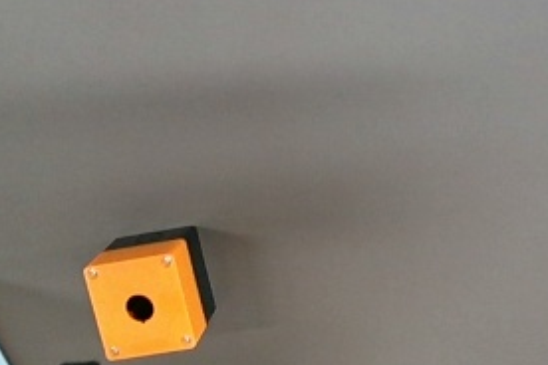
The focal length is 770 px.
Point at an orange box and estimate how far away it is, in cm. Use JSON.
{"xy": [147, 286], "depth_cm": 56.9}
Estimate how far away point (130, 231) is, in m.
0.631
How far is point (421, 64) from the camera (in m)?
0.597
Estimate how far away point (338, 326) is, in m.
0.639
